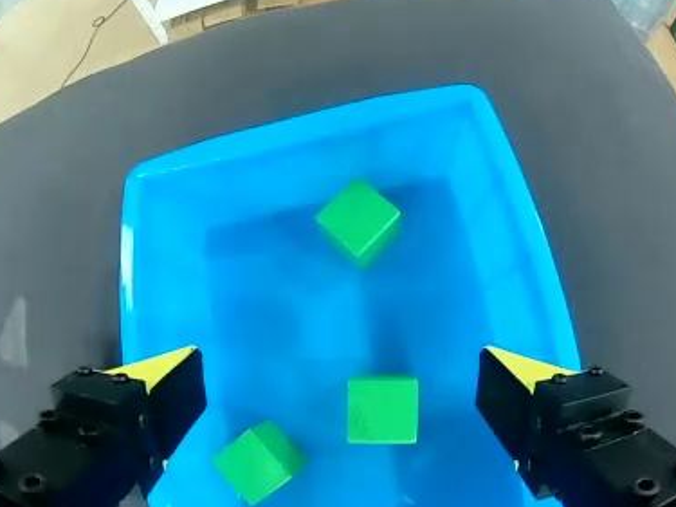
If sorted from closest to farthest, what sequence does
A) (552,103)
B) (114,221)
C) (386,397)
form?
(386,397) → (552,103) → (114,221)

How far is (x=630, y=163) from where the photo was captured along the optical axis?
0.198 m

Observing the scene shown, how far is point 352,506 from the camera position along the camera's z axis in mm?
173

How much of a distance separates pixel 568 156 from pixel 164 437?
25.3 cm

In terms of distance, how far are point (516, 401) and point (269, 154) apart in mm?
133

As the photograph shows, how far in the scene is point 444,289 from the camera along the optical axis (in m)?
0.194

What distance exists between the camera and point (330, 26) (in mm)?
263

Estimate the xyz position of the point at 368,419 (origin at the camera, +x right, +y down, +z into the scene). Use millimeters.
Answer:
(12, 70, 150)

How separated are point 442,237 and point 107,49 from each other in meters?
1.975

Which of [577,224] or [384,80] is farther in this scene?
[384,80]

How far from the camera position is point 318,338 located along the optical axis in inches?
7.79

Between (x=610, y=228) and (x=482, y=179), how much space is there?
11.0 cm

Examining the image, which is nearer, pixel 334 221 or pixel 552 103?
pixel 334 221

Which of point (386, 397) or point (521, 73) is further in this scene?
point (521, 73)

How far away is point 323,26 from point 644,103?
0.871 ft

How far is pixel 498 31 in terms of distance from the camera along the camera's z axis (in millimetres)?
240

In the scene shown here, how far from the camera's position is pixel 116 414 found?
6.4 cm

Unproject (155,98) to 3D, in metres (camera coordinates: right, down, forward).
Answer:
(-0.153, -0.125, 0.271)

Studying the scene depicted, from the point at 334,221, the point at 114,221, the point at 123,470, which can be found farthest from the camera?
the point at 114,221

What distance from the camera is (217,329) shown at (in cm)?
20.6

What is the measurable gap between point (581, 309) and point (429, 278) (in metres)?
0.092

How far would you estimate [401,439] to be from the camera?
146 mm

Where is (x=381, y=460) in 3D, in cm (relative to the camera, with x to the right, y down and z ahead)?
(2.1, 10.9, 17.7)
